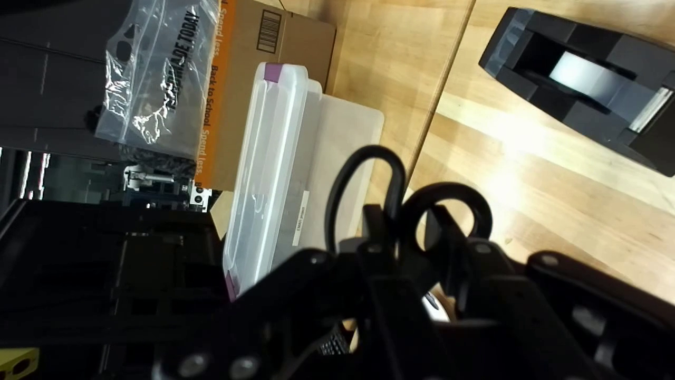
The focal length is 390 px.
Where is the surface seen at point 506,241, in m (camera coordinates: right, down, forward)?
(0.164, 0.050, 0.376)

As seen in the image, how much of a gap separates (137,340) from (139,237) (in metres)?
0.50

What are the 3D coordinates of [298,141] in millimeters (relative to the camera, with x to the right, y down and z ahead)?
(-56, -68, 543)

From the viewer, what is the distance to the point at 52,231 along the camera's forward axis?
115.4 centimetres

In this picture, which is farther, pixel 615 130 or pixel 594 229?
pixel 594 229

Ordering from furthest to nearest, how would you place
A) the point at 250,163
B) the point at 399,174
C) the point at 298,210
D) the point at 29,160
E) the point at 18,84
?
the point at 29,160 → the point at 18,84 → the point at 250,163 → the point at 298,210 → the point at 399,174

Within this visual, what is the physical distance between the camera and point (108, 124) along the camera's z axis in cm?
76.9

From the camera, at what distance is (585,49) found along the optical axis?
25.9cm

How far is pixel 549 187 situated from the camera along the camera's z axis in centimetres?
34.1

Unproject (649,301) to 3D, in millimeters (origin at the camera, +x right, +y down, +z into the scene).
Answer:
(82, 29, 102)

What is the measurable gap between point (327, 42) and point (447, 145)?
46.1 centimetres

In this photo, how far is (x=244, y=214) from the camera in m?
0.69

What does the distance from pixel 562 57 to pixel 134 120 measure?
75.7cm

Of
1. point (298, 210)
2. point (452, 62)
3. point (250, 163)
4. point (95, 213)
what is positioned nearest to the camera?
point (452, 62)

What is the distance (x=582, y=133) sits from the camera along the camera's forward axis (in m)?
0.27

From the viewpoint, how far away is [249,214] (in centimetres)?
67.7

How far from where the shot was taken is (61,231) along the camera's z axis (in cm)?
116.5

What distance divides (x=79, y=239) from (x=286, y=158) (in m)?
0.94

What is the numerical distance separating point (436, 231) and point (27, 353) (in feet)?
2.57

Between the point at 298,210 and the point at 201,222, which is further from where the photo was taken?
the point at 201,222

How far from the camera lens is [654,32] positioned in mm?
276

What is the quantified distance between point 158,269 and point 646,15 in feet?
3.60
